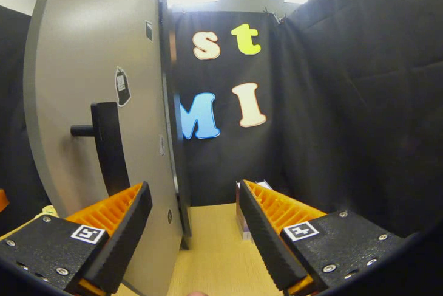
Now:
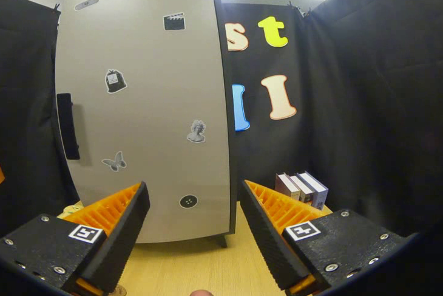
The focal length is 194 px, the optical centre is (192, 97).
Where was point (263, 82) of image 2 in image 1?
[234, 90]
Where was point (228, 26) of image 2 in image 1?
[200, 34]
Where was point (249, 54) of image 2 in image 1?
[220, 62]
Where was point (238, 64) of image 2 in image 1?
[209, 72]
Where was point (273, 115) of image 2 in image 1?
[243, 122]
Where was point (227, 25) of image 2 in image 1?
[199, 34]
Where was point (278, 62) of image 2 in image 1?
[249, 70]
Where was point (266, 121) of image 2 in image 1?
[236, 129]
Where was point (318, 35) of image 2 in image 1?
[291, 42]
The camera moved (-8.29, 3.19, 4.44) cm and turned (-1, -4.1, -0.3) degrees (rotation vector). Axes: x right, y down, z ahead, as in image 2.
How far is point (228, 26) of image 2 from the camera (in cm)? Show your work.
Same point in image 1: (200, 34)
Lens distortion: too large to triangulate
Depth ≈ 116.2 cm
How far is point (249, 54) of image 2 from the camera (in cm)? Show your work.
Same point in image 1: (220, 62)
Lens distortion: too large to triangulate
Depth ≈ 107.2 cm
